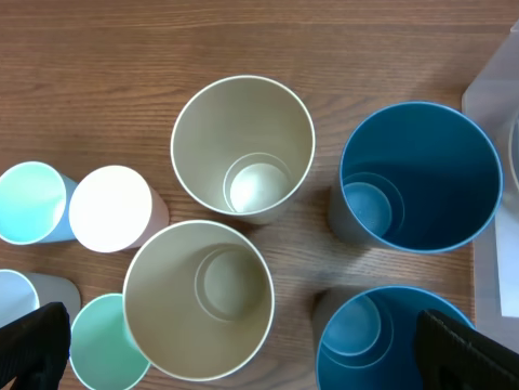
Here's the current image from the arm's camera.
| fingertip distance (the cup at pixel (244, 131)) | 22.9 centimetres |
